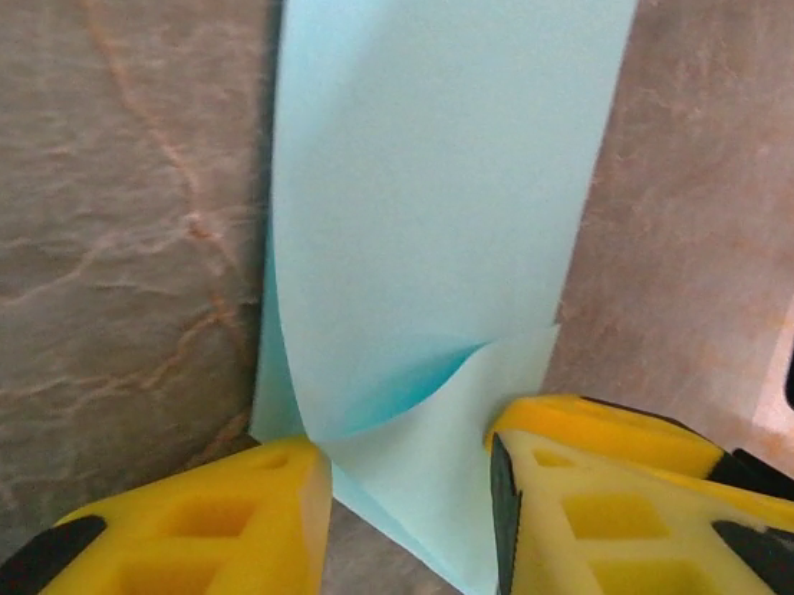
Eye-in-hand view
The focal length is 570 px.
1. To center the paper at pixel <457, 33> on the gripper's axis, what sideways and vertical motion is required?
0.3 in to the right / 2.5 in up
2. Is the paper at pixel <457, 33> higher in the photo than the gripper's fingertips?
Yes
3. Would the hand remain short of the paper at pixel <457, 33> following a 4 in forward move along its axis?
No
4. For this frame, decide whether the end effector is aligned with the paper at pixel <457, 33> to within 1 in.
No
